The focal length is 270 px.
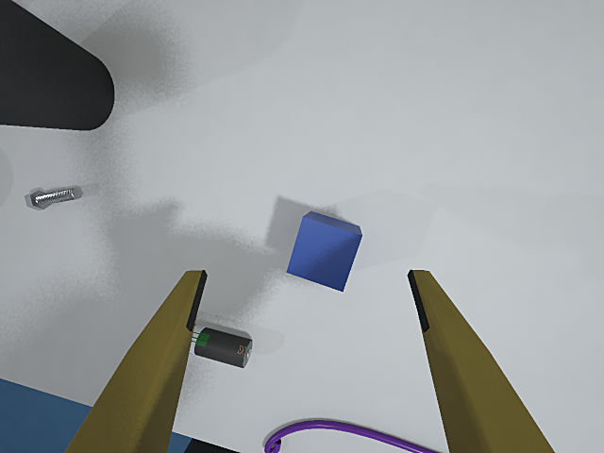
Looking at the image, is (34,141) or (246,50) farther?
(34,141)

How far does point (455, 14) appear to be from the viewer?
14.0 centimetres

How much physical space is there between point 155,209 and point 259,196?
0.076m

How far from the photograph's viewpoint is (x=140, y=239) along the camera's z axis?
0.632 ft

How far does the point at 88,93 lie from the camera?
0.523 feet

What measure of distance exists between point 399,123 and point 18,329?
13.27 inches

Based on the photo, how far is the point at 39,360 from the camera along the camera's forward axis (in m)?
0.227

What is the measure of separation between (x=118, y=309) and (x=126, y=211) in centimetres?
7.7

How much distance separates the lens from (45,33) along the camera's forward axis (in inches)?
5.33

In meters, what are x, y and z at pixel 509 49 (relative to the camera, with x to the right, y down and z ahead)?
(0.107, -0.092, 0.139)

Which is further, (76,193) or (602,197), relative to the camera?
(76,193)

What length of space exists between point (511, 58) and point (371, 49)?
0.235 feet

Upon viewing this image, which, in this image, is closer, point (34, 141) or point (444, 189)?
point (444, 189)

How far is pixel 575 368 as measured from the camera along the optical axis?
0.157 m

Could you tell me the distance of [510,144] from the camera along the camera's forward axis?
0.145 meters

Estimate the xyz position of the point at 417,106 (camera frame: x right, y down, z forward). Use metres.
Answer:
(0.065, -0.067, 0.150)

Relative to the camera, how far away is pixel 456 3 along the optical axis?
140 mm
